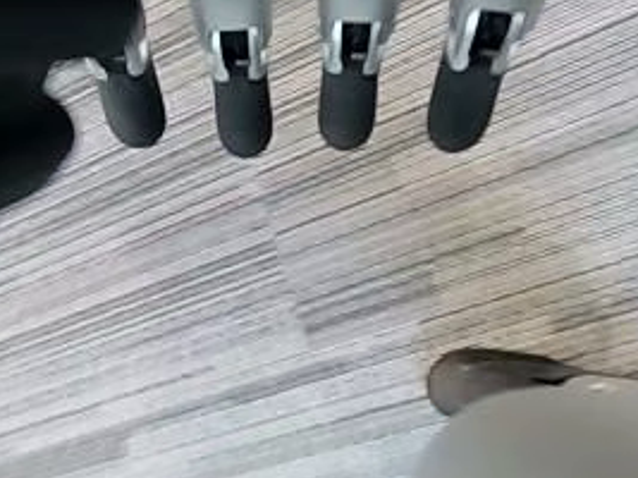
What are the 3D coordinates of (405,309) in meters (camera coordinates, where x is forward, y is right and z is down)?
(0.616, 0.068, 0.057)

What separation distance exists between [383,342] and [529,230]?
0.142 metres

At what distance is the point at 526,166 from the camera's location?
1.988ft

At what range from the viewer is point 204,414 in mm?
640

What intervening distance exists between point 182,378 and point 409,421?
196 mm

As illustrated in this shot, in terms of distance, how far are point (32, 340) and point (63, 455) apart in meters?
0.110

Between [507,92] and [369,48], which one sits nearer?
[369,48]

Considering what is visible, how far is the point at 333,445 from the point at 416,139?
10.19 inches

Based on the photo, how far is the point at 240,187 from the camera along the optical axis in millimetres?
644

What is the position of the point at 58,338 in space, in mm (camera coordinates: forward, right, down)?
(675, -241, 92)

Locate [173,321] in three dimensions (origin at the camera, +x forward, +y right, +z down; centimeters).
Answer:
(65.2, -12.9, 7.3)

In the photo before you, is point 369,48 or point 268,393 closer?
point 369,48

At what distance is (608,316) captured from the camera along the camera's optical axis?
23.33 inches

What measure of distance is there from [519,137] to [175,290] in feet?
1.015

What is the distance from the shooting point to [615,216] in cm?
59.4

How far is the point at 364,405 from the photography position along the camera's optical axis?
0.618 m

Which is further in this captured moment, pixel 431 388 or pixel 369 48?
pixel 431 388

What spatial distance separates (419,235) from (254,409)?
20.0 cm

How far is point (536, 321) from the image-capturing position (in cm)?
60.0

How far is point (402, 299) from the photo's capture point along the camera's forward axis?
616 mm

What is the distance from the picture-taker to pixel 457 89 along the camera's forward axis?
0.175 meters
